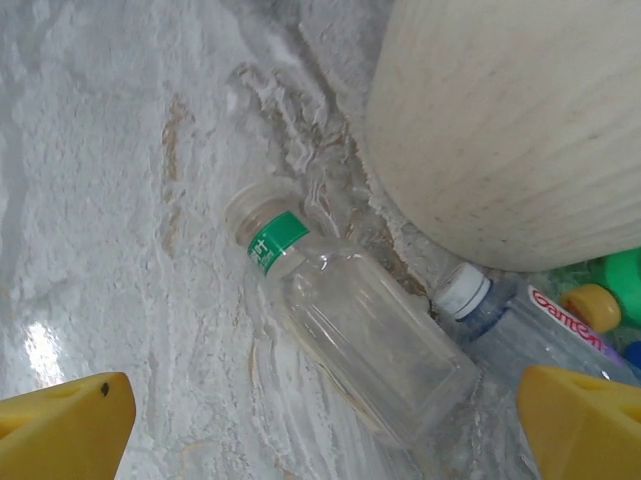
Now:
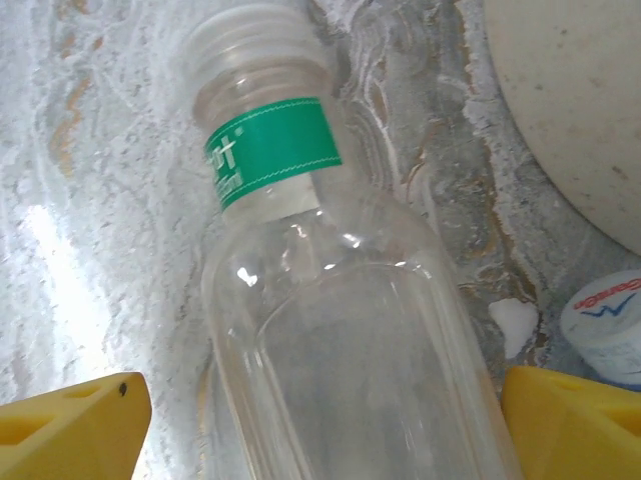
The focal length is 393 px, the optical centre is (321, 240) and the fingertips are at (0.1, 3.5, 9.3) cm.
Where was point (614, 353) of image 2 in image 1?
[451, 300]
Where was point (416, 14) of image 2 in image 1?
[337, 161]
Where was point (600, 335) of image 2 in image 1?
[444, 293]
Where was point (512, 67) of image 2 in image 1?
[386, 180]
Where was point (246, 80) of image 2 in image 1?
[256, 216]
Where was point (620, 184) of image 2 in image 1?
[441, 224]
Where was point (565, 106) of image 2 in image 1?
[408, 194]
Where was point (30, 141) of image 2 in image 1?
[153, 243]
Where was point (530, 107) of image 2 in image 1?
[398, 197]
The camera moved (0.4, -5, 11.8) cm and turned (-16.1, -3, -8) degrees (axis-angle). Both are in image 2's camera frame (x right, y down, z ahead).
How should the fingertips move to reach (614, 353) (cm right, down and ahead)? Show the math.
Match in image 1: (451, 300)
Lens distortion: small
Without the rotation = (451, 300) rotated by (16.1, 3, 8) degrees = (471, 208)
Shift in y = 208 - 353 = -145 px
Pixels from centre = 208 - 240 = -32 px
Depth = (focal length * move down - pixels from centre * move ahead) / shift = (393 * (-5) - (-32) * 11.8) / (-145) = (-1965 - (-377.6)) / (-145) = -1587.4 / (-145) = 10.9 cm
Right of the camera = (x - centre x) * depth / focal length = (614 - 321) * 10.9 / 393 = 8.1 cm
Down from the camera = (y - centre y) * depth / focal length = (353 - 240) * 10.9 / 393 = 3.1 cm
From the fingertips = (right, down, depth) - fingertips = (8.1, 3.1, 10.9) - (0.1, 3.5, 9.3) = (8.0, -0.4, 1.6) cm
Would the fingertips close on that exact spot? no
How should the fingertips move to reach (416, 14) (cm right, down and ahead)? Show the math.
Match in image 1: (337, 161)
Lens distortion: small, but the shift is too small to rely on once the turn is undone
Depth by eye ≈ 14.2 cm
Right of the camera ≈ 3.5 cm
Down from the camera ≈ -8.3 cm
From the fingertips = (right, down, depth) - fingertips = (3.5, -8.3, 14.2) - (0.1, 3.5, 9.3) = (3.4, -11.8, 4.9) cm
Would the fingertips close on that exact spot? no
